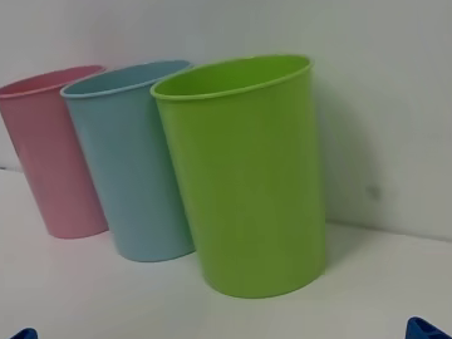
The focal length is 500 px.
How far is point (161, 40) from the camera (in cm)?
67.7
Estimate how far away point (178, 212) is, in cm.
60.5
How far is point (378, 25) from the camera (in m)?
0.50
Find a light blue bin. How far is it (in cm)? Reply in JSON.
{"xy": [123, 139], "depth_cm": 55.4}
